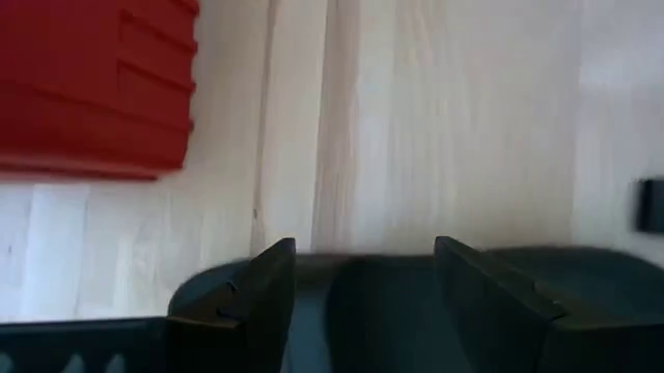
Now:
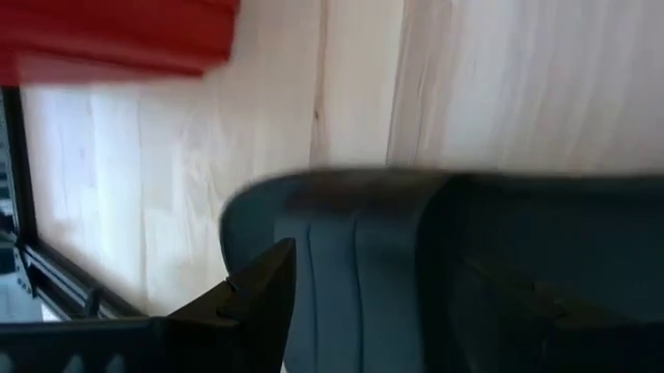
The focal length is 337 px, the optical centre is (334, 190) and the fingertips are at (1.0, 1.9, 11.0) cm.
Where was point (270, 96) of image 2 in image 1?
[216, 198]
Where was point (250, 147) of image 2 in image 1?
[198, 240]
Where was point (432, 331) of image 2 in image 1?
out of view
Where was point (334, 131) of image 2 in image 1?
[270, 227]
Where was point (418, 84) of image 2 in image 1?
[331, 192]
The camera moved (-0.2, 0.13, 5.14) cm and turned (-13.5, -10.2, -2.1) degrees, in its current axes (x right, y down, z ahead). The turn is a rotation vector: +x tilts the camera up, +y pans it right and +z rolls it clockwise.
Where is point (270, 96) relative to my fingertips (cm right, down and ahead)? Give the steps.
In image 1: (216, 198)
Lens distortion: small
With the camera's turn undone = (216, 198) rotated by (13.5, 10.2, 2.1) degrees = (280, 116)
Parallax in y = 116 - 96 = 20 px
Pixels from centre = 116 - 190 = -74 px
Depth = (focal length * move down - pixels from centre * move ahead) / parallax = (337 * 0.13 - (-74) * 5.14) / 20 = (43.81 - (-380.36)) / 20 = 424.17 / 20 = 21.2 cm
Right of the camera = (x - centre x) * depth / focal length = (270 - 334) * 21.2 / 337 = -4.0 cm
Down from the camera = (y - centre y) * depth / focal length = (96 - 190) * 21.2 / 337 = -5.9 cm
From the fingertips = (right, down, depth) - fingertips = (-4.0, -5.9, 21.2) - (1.0, 1.9, 11.0) = (-5.0, -7.8, 10.2) cm
Would the fingertips close on that exact spot? no
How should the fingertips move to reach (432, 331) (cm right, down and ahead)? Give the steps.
In image 1: out of view, so can't triangulate
Depth ≈ 11.9 cm
Right of the camera = (x - centre x) * depth / focal length = (432 - 334) * 11.9 / 337 = 3.5 cm
Down from the camera = (y - centre y) * depth / focal length = (331 - 190) * 11.9 / 337 = 5.0 cm
From the fingertips = (right, down, depth) - fingertips = (3.5, 5.0, 11.9) - (1.0, 1.9, 11.0) = (2.5, 3.1, 0.9) cm
Would the fingertips close on that exact spot? no
